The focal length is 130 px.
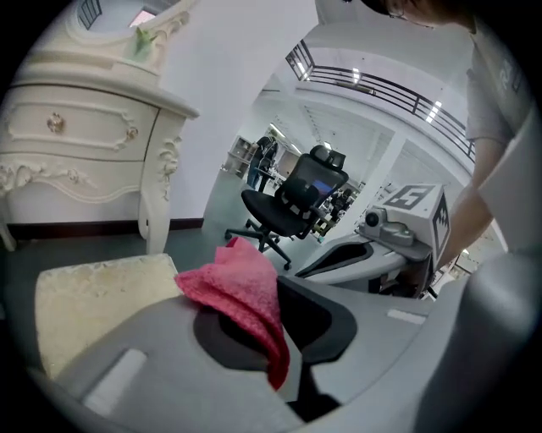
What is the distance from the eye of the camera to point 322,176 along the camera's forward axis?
114.0 cm

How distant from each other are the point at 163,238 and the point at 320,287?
473 mm

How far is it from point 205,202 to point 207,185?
0.145m

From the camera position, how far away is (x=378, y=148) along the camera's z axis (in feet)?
8.316

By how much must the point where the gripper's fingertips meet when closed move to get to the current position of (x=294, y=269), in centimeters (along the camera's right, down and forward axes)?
(23.3, 51.1, 110.5)

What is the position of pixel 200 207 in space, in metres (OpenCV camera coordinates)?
(-0.547, -0.048, 0.921)

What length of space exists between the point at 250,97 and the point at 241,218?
4.076ft

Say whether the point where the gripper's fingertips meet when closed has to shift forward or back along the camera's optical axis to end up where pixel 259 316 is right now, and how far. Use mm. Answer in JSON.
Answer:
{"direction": "back", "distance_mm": 37}

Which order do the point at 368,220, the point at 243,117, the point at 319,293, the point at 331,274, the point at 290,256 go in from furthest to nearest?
the point at 290,256
the point at 243,117
the point at 368,220
the point at 331,274
the point at 319,293

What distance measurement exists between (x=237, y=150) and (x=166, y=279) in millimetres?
4388

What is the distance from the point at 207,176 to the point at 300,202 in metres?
0.841

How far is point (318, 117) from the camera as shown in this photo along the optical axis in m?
3.086

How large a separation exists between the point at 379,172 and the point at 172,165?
8.242 ft

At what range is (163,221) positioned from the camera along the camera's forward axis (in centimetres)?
31.5

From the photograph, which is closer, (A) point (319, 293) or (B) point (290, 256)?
(A) point (319, 293)

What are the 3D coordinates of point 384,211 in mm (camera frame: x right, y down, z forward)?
(137, -3, 123)

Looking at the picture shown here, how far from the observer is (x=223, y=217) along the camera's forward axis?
1364 mm

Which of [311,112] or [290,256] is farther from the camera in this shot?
[311,112]

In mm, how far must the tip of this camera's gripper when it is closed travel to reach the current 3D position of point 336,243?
94

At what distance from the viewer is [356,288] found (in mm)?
87

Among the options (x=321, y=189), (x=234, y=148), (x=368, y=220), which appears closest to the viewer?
(x=368, y=220)

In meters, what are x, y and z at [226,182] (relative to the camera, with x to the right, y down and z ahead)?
(-0.933, -0.671, 2.591)

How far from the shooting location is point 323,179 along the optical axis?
112.9 centimetres

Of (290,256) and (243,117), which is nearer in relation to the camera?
(243,117)

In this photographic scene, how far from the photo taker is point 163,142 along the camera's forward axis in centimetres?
21.9

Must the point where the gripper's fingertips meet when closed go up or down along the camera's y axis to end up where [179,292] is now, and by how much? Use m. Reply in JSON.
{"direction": "down", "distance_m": 0.123}

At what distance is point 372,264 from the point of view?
0.303ft
